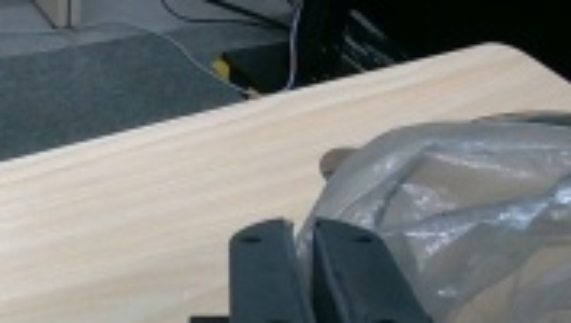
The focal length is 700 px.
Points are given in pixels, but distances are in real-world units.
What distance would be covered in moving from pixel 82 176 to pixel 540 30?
107.5 cm

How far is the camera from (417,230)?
151 mm

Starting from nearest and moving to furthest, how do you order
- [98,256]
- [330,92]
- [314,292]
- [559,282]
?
[314,292]
[559,282]
[98,256]
[330,92]

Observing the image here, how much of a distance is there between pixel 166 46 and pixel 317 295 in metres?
1.670

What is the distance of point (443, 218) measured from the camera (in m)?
0.154

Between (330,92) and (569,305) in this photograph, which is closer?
(569,305)

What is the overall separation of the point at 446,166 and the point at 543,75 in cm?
43.9

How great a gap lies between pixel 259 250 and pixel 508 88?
472mm

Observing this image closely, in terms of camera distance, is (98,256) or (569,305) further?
(98,256)

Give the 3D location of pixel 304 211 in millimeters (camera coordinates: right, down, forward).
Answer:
(10, 28, 380)

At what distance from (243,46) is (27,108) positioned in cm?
59.6

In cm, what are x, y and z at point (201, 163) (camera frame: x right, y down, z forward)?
(-4.7, 0.1, 39.1)

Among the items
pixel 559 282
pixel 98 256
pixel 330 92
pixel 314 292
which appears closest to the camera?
pixel 314 292

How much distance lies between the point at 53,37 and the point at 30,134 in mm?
376

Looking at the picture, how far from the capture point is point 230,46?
1.782 m

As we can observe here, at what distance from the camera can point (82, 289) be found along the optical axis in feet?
0.991

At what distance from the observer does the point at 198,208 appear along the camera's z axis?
362 millimetres

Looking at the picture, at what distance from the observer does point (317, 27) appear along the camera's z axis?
1571 mm

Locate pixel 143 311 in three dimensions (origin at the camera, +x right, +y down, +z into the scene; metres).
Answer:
(-0.063, 0.066, 0.301)

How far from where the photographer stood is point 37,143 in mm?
1327

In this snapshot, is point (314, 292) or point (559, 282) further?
point (559, 282)

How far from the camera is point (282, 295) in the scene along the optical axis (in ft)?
0.291

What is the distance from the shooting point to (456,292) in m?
0.154
